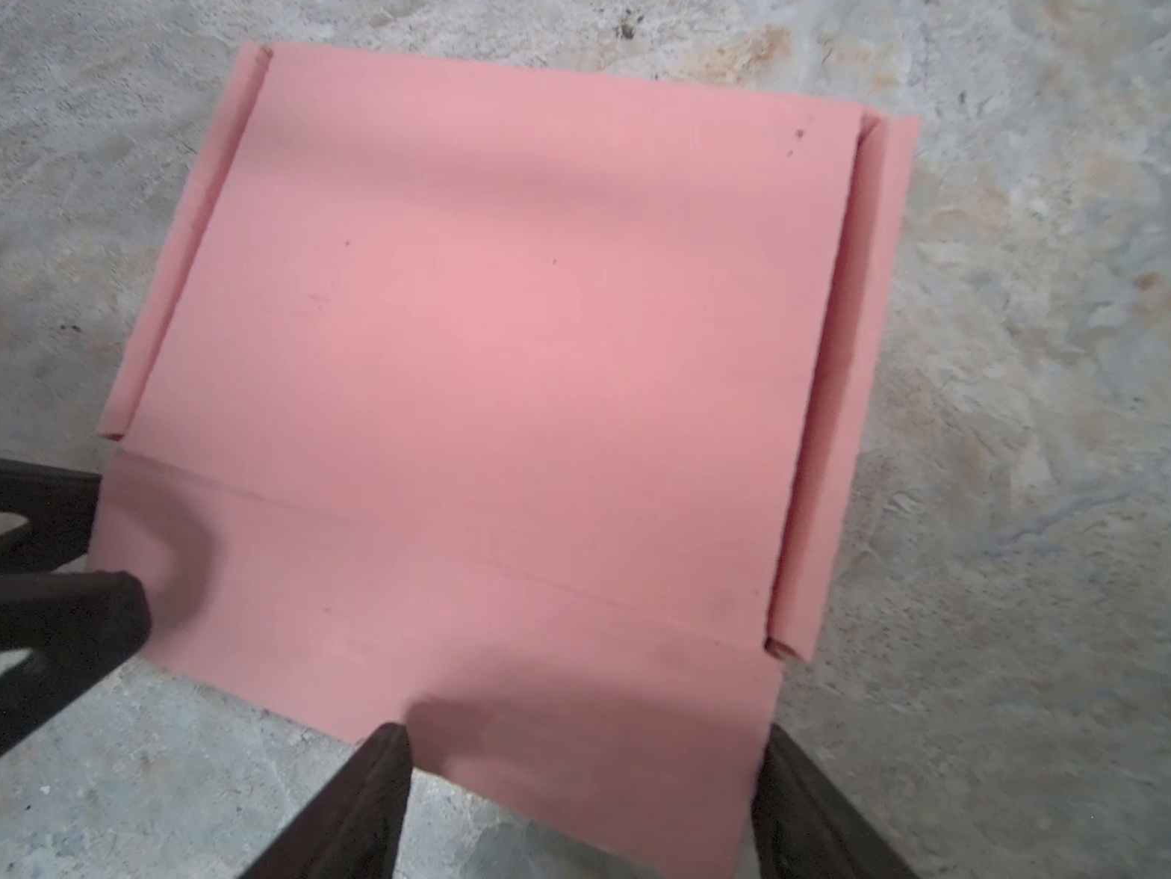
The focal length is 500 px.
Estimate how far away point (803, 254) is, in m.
0.097
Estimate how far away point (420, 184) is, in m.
0.114
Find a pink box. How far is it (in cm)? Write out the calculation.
Pixel: (487, 403)
Edges: (127, 350), (844, 507)
Size in pixels = sqrt((844 - 127)^2 + (507 - 350)^2) = 734 px
Real size ≈ 15.8 cm
Distance = focal length * real size / size in pixels = 500 * 15.8 / 734 = 10.8 cm
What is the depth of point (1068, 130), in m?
0.137
